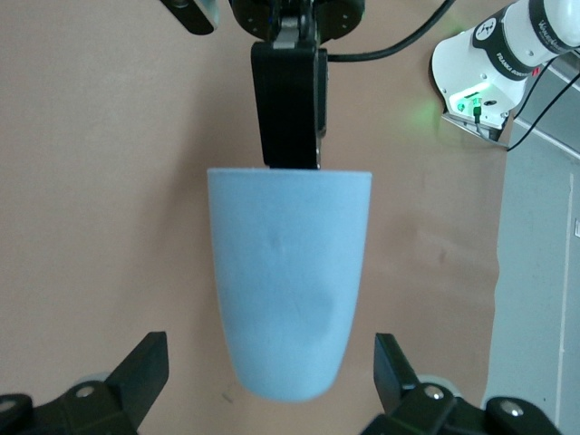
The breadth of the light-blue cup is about 8.9 cm.
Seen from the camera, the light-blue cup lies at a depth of 18.9 cm.
